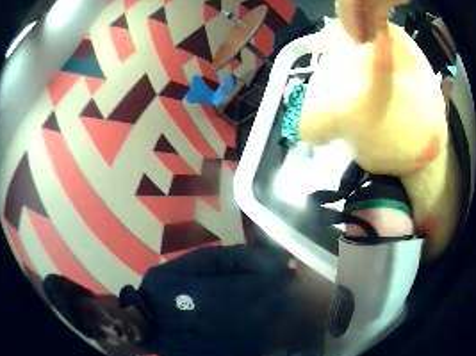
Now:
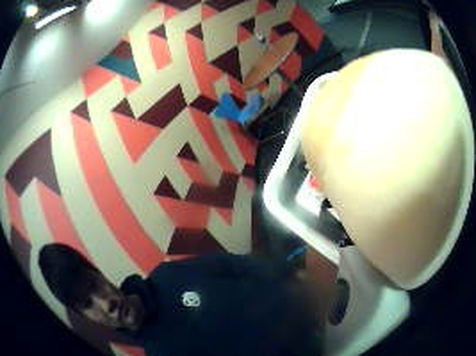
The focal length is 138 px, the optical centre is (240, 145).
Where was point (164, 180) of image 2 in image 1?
[144, 178]
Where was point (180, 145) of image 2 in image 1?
[155, 138]
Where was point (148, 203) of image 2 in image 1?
[132, 205]
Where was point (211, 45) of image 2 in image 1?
[176, 28]
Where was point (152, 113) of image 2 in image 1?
[121, 109]
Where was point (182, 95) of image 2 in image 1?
[150, 84]
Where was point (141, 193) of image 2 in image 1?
[123, 196]
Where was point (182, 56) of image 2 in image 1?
[146, 43]
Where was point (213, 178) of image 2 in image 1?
[194, 167]
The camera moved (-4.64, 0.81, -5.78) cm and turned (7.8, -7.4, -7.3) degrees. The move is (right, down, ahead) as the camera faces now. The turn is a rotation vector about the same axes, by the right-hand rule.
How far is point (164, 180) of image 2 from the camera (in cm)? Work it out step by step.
Same point in image 1: (144, 178)
Lens distortion: too large to triangulate
Depth by eye ≈ 120.8 cm
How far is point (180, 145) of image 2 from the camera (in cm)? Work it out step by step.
Same point in image 1: (155, 138)
Lens distortion: too large to triangulate
Depth by eye ≈ 160.2 cm
